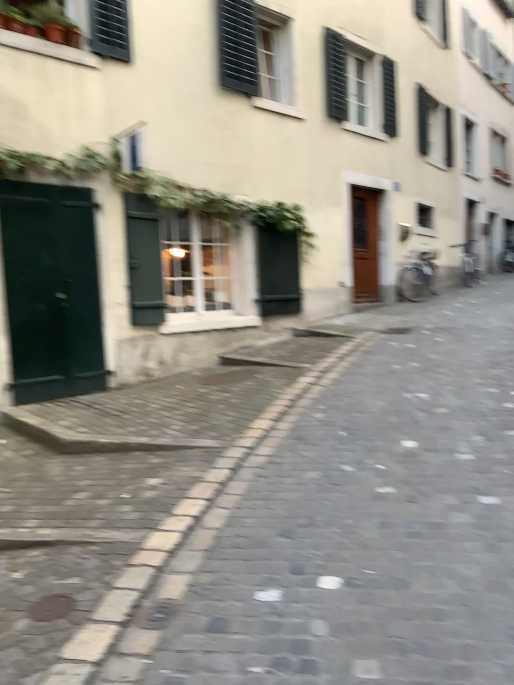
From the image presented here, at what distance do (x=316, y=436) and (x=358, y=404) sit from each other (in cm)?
80

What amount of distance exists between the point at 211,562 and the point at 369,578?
76 centimetres

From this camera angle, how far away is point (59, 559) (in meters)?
2.86

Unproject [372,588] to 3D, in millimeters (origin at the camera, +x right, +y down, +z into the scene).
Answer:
(482, 1048, 2426)

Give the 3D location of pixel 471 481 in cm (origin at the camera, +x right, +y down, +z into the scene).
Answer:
(122, 81, 330)

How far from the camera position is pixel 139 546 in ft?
9.62

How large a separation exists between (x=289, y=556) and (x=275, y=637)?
22.3 inches

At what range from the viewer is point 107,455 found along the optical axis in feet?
14.2

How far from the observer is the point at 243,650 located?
2.15 m

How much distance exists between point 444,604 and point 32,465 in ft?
10.3

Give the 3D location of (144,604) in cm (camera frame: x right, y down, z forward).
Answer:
(-49, 114, 247)

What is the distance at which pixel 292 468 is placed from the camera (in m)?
3.80

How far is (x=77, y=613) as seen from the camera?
2.40 meters

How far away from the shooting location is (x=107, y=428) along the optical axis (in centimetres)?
482

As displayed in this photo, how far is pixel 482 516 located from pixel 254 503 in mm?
1239

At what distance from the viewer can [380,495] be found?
3273mm

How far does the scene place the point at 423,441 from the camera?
3984 millimetres
